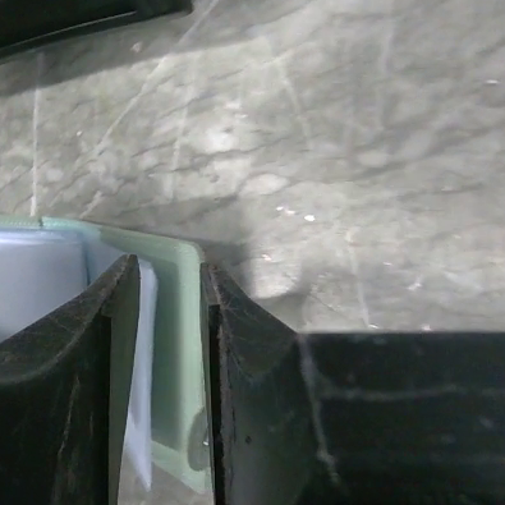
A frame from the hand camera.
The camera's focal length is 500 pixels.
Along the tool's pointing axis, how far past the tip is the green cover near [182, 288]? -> 22 millimetres
